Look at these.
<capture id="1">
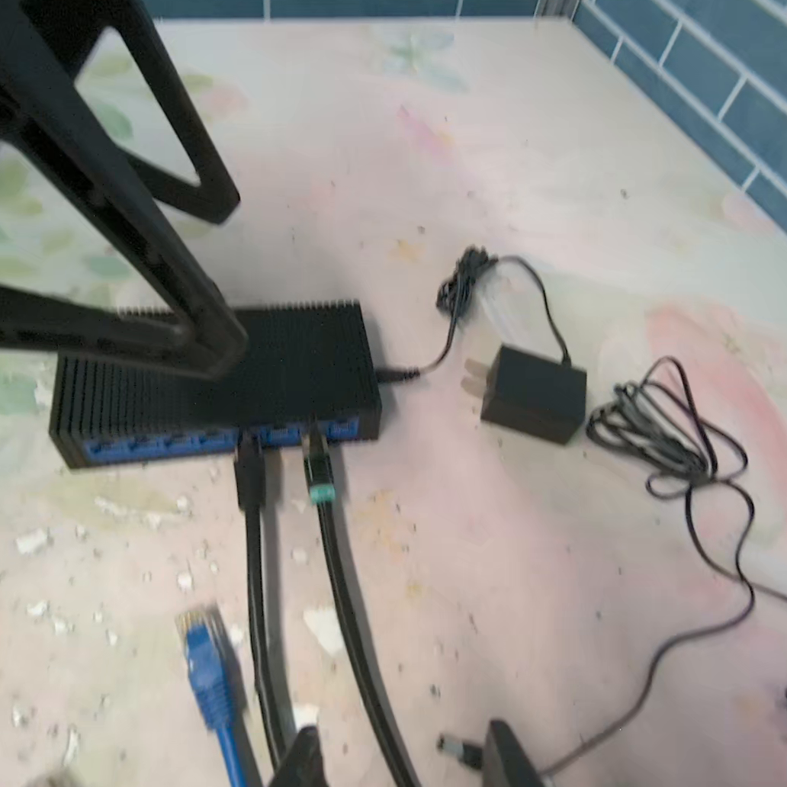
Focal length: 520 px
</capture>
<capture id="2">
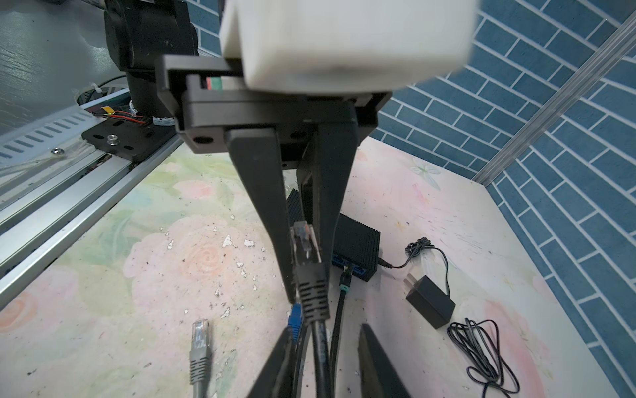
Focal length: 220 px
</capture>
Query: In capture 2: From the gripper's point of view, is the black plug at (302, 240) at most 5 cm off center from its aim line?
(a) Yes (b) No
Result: (a)
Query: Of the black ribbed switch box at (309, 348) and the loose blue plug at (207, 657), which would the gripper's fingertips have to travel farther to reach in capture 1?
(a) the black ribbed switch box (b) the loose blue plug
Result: (a)
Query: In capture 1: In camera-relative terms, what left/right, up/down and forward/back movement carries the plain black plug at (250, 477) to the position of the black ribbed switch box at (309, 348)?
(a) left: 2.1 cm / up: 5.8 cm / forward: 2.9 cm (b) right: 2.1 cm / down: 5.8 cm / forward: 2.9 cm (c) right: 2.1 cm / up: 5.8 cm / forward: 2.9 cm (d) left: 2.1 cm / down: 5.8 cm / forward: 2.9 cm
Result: (c)
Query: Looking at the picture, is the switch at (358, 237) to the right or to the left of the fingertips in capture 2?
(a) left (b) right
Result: (b)
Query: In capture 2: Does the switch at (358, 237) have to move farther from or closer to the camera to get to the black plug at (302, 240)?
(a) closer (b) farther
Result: (a)
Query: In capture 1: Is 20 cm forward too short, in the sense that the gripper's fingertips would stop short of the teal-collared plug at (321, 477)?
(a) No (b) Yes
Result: (a)
